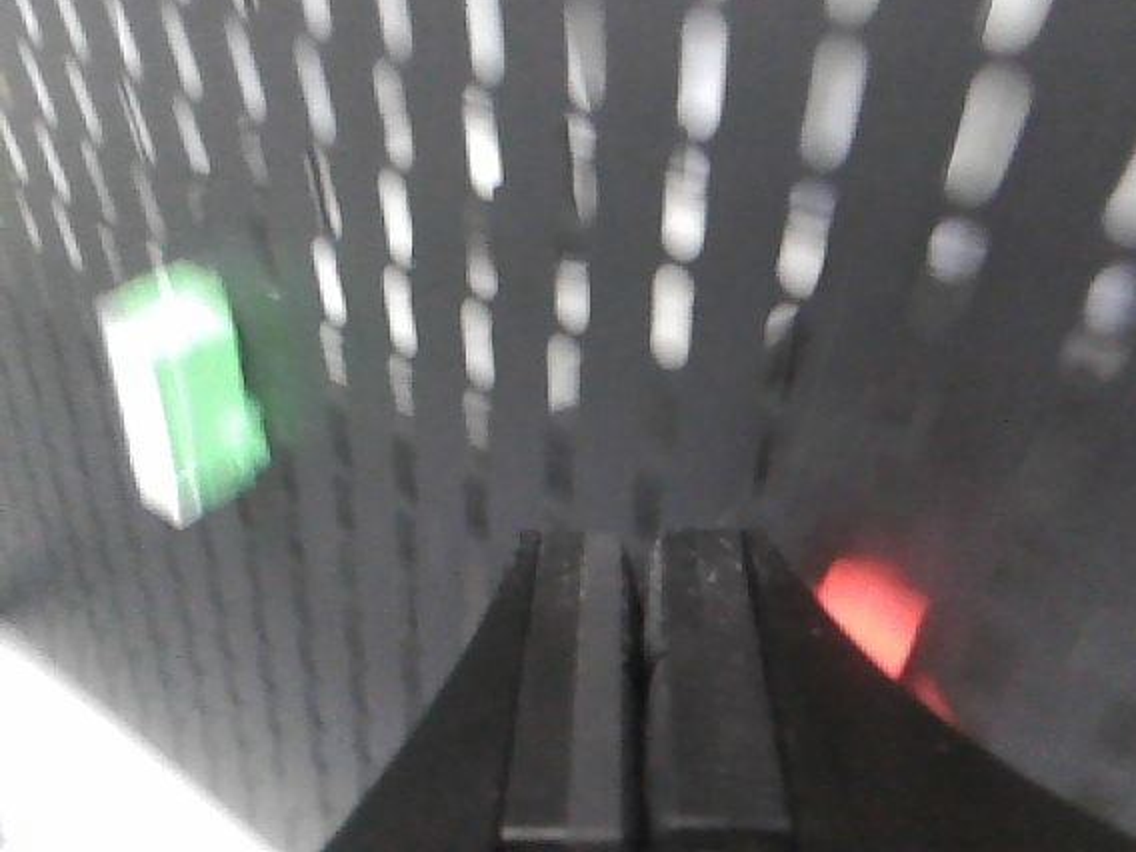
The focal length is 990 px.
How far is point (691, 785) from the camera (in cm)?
6.6
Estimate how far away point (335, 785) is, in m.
0.237
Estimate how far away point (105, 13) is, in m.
0.180
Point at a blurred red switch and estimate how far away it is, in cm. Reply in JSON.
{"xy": [875, 615], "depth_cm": 14.2}
